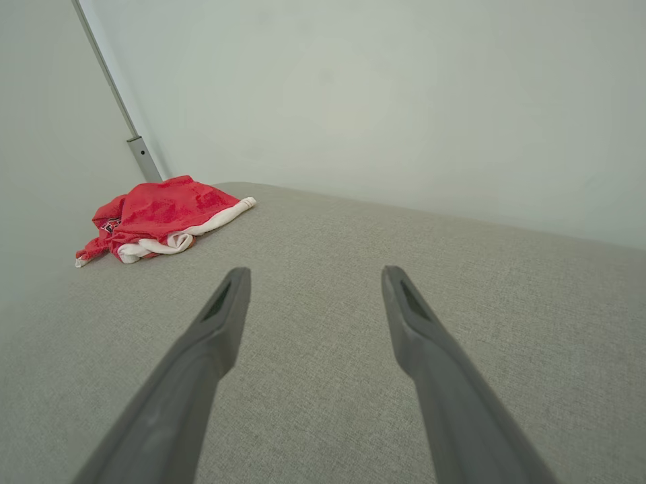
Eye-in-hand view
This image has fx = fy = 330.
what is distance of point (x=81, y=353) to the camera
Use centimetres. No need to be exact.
31 cm
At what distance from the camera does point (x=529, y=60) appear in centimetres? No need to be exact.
38 cm
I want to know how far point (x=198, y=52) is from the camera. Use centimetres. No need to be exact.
69 cm
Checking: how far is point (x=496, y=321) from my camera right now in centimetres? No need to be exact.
25 cm
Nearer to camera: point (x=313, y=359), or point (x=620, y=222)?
Point (x=313, y=359)
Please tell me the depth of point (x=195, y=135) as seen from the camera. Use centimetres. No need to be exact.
85 cm
